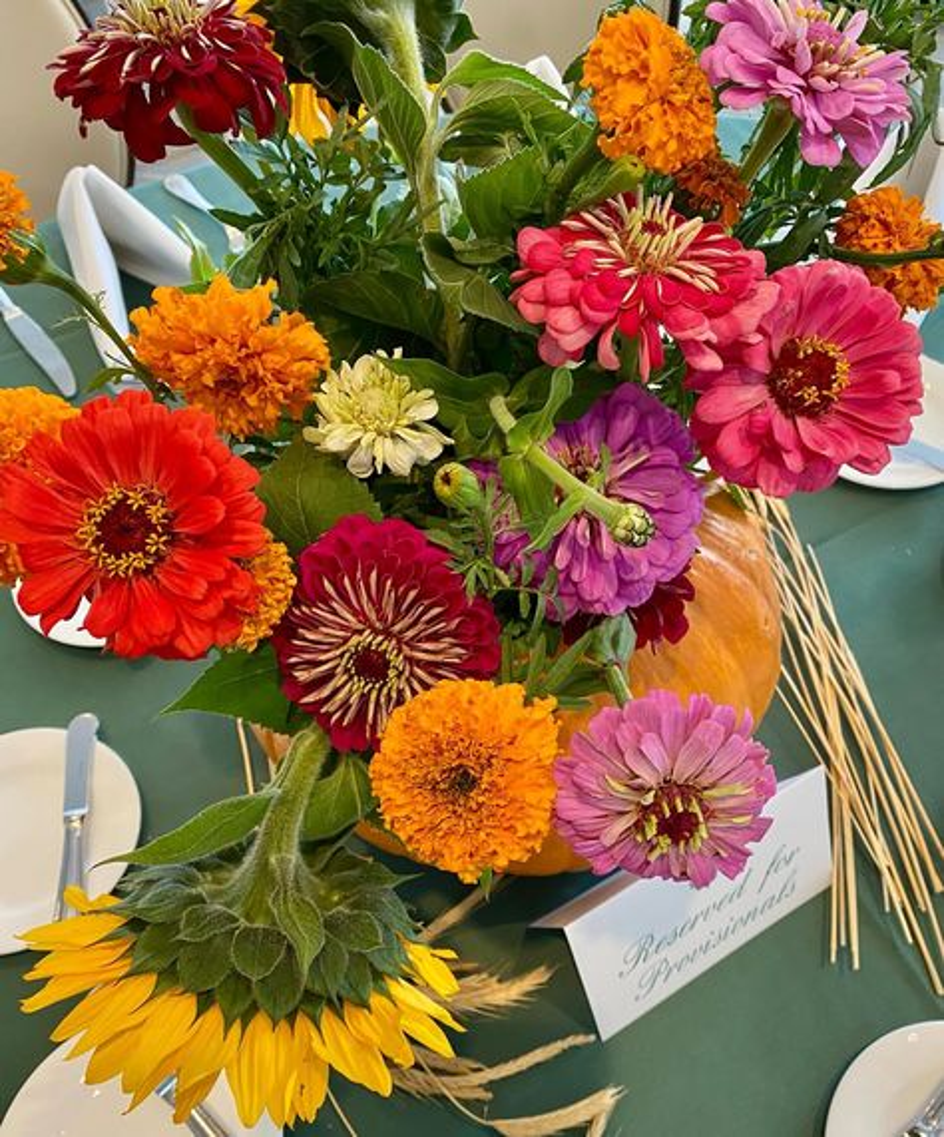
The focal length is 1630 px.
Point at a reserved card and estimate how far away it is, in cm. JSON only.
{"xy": [692, 920], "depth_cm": 80.7}
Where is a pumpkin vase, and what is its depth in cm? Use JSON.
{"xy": [682, 666], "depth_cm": 79.4}
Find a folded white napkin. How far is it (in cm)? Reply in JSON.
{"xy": [114, 245], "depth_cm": 120.0}
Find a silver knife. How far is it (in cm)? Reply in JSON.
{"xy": [74, 805], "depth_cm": 89.0}
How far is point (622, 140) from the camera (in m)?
0.602
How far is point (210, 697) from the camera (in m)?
0.706
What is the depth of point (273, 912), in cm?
65.0
